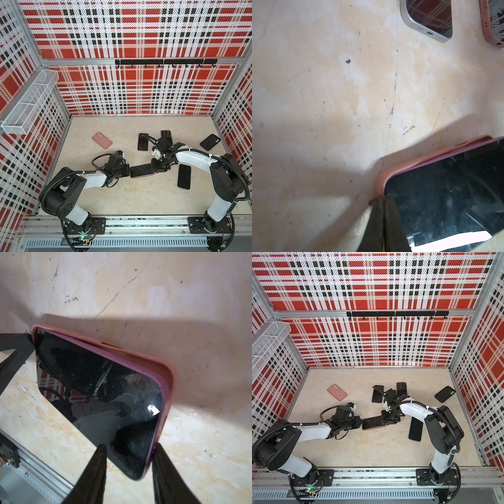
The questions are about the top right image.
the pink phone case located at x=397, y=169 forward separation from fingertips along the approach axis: 22 mm
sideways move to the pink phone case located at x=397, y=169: 12 mm right
